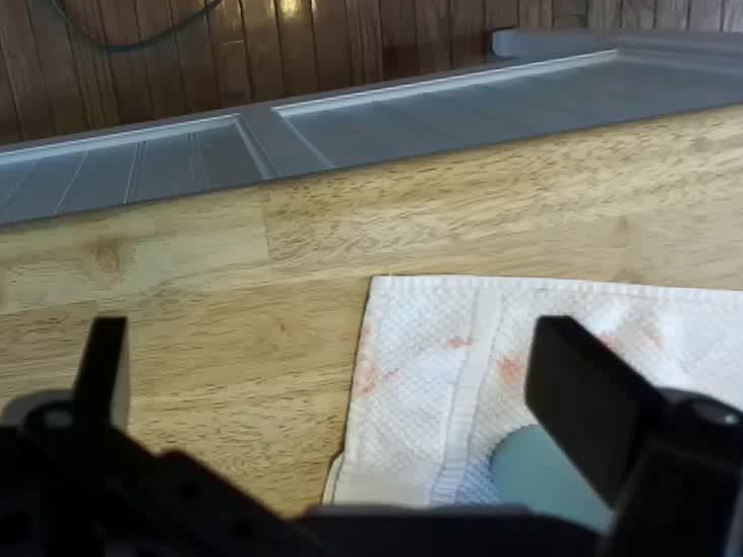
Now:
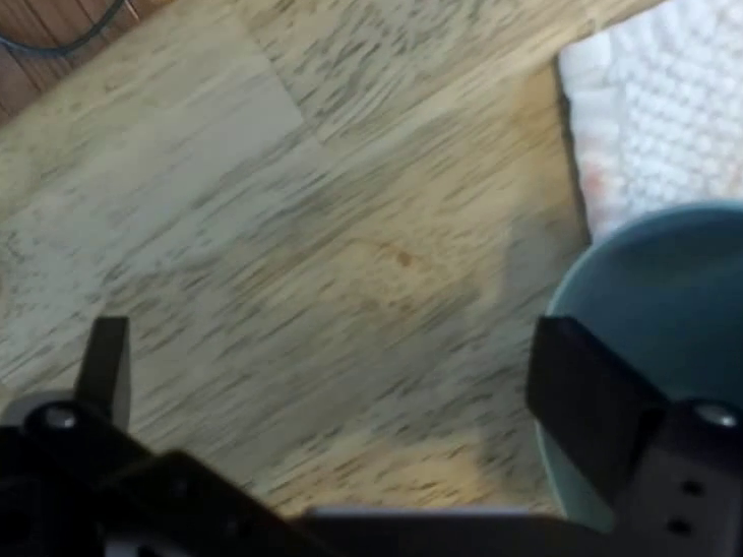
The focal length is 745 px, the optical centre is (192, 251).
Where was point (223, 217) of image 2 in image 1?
[219, 279]
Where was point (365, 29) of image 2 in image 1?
[306, 235]
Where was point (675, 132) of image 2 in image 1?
[402, 324]
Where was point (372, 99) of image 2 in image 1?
[297, 261]
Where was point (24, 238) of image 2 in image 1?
[137, 253]
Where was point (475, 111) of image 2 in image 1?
[333, 283]
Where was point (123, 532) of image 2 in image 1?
on the gripper
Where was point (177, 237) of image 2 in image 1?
[198, 279]
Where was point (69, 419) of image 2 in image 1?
on the gripper
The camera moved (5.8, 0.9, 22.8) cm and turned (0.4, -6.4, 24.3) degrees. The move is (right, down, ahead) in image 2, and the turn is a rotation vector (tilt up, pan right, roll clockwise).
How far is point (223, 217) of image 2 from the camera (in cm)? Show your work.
Match in image 1: (219, 279)
Lens distortion: small
With the camera's turn undone = (219, 279) rotated by (-0.4, 6.4, -24.3) degrees = (311, 253)
Shift in x = 311 - 223 = 88 px
Pixels from centre = 311 - 192 = 119 px
Depth = (focal length * move right - pixels from centre * move ahead) / shift = (745 * 5.8 - 119 * 22.8) / 88 = (4321 - 2713.2) / 88 = 1607.8 / 88 = 18.3 cm
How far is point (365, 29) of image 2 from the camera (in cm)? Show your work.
Match in image 1: (306, 235)
Lens distortion: small
With the camera's turn undone = (306, 235) rotated by (-0.4, 6.4, -24.3) degrees = (374, 176)
Shift in y = 176 - 29 = 147 px
Pixels from centre = 176 - 251 = -75 px
Depth = (focal length * move down - pixels from centre * move ahead) / shift = (745 * 0.9 - (-75) * 22.8) / 147 = (670.5 - (-1710)) / 147 = 2380.5 / 147 = 16.2 cm
